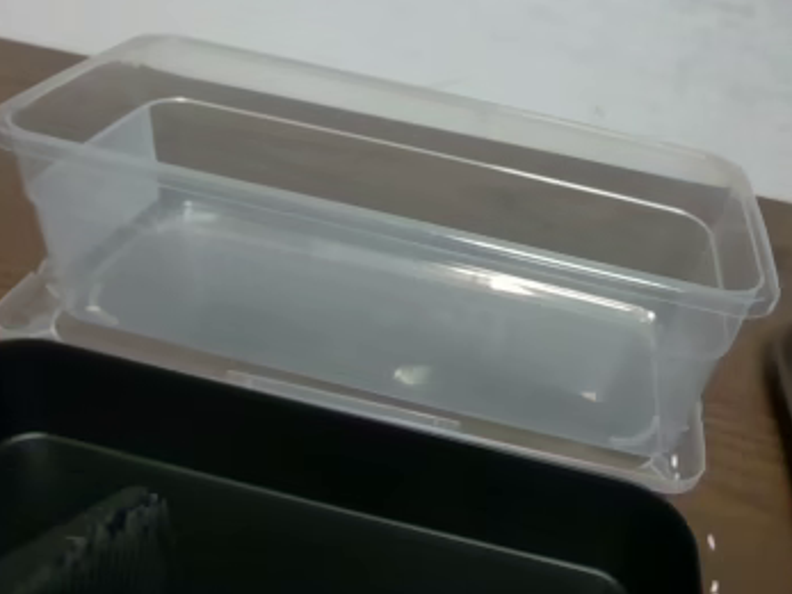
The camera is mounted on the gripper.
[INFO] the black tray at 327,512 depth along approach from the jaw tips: 14.1 cm
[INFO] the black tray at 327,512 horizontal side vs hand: left
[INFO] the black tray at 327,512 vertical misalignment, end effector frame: down by 13.9 cm
